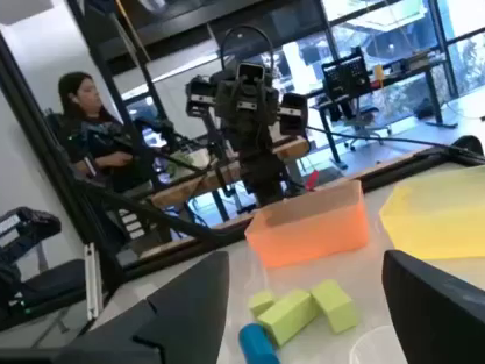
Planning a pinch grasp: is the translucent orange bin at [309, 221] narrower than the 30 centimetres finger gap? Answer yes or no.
Yes
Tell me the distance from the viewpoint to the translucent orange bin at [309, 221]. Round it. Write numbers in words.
Fifty-five centimetres
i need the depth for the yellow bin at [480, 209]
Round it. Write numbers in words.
Forty centimetres
